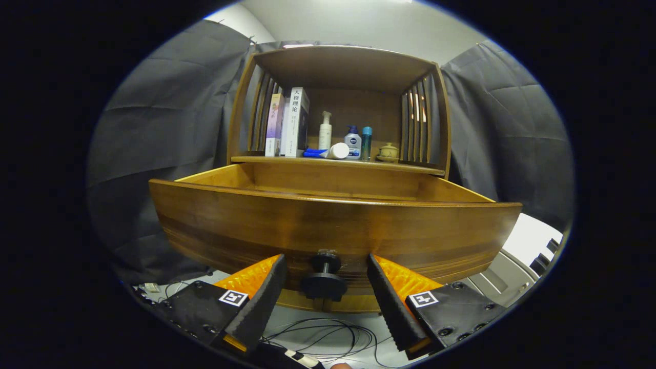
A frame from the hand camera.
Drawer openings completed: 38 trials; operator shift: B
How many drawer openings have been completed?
38 trials
From the camera, how far is the dark drawer knob at 324,279 (inches)? Format: JSON
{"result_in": 4.5}
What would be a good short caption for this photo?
Robot gripper facing an open drawer
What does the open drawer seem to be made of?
The drawer seems to be made of wood.
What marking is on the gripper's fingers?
Black-and-white square markers
Give the depth of the pump bottle at 325,131 relative to the camera. Answer in inches. Format: JSON
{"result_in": 21.9}
Is the small lidded pot at 387,152 more remote from the camera than point 399,166? Format: JSON
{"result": true}
